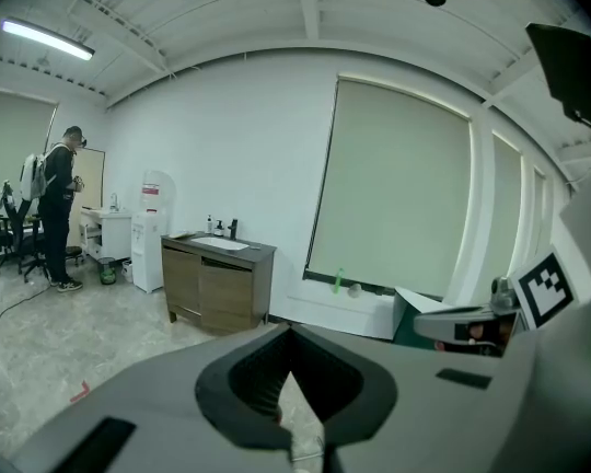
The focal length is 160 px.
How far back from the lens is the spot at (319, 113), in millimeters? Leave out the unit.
1255
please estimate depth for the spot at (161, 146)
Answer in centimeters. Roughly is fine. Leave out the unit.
152
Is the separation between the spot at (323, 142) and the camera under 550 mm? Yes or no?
No.
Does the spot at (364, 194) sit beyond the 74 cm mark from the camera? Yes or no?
Yes.
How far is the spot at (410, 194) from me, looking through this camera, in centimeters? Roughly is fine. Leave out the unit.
137
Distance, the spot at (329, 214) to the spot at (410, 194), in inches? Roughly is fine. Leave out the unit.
32
